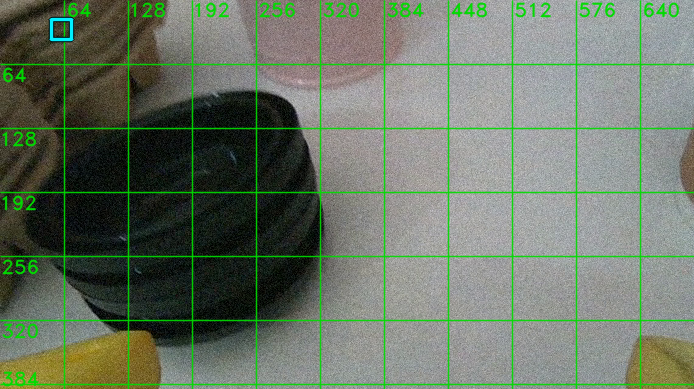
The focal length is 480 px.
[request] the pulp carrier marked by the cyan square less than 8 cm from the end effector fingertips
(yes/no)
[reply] no
